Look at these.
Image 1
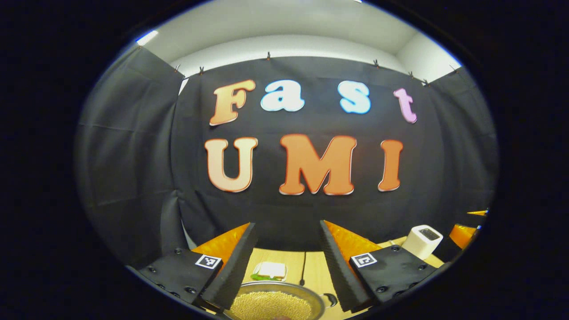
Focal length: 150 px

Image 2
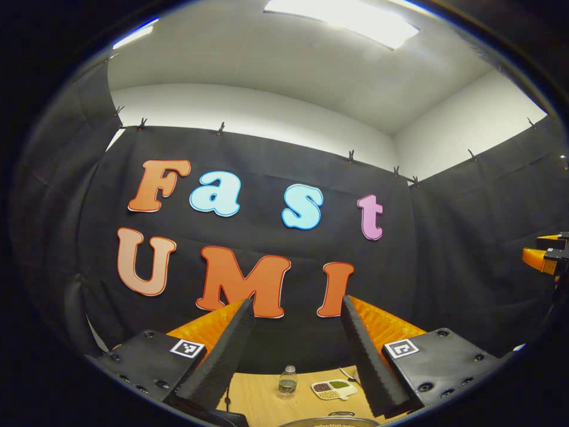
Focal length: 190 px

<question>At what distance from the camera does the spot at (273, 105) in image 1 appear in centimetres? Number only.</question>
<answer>55.4</answer>
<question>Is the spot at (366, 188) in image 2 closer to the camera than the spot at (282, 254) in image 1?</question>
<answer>No</answer>
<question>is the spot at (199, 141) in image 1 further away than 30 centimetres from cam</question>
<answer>Yes</answer>
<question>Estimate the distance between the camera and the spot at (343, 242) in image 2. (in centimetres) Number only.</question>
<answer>85.1</answer>
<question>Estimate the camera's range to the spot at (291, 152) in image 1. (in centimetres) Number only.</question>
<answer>54.0</answer>
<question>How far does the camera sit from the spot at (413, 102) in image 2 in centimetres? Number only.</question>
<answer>145.8</answer>
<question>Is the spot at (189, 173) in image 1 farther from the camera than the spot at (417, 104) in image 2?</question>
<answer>No</answer>
